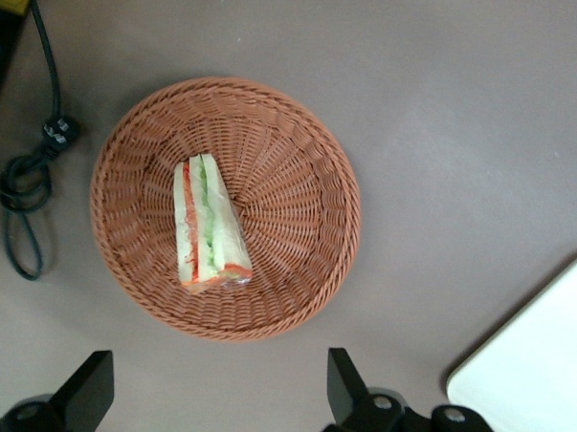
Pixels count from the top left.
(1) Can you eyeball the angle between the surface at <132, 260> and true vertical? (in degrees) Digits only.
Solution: 31
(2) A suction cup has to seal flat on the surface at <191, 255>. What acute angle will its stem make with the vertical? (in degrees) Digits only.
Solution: 43
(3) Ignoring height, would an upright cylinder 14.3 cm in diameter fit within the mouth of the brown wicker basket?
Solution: Yes.
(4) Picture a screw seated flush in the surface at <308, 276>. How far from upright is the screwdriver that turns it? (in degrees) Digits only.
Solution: 64
